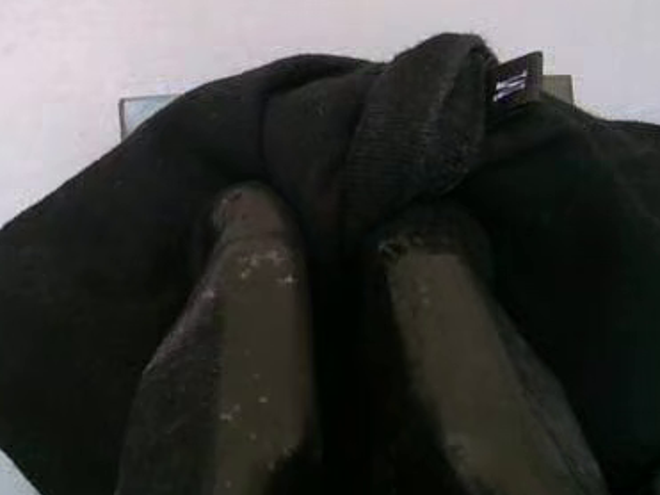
<question>Guess how far the surface at column 449, row 40 is from the lens. In m, please.</question>
<answer>0.096 metres</answer>
<question>depth from camera for the surface at column 390, row 296
In m, please.</question>
<answer>0.073 metres</answer>
<question>Depth estimate for the surface at column 40, row 219, please. In m, please.</question>
<answer>0.112 metres</answer>
<question>In this picture, how far from the camera is the surface at column 262, row 75 in m?</question>
<answer>0.109 metres</answer>
<question>Pick the nearer of the surface at column 433, row 241 and the surface at column 112, row 367.</question>
<answer>The surface at column 433, row 241</answer>
<question>The surface at column 449, row 40 and the surface at column 433, row 241: distance in m?</question>
<answer>0.032 metres</answer>
<question>What is the Euclidean distance between the surface at column 18, row 4 and the surface at column 390, row 296 in m?</question>
<answer>0.782 metres</answer>
<question>How far does the camera sit from the surface at column 18, row 4 in m?</question>
<answer>0.728 metres</answer>
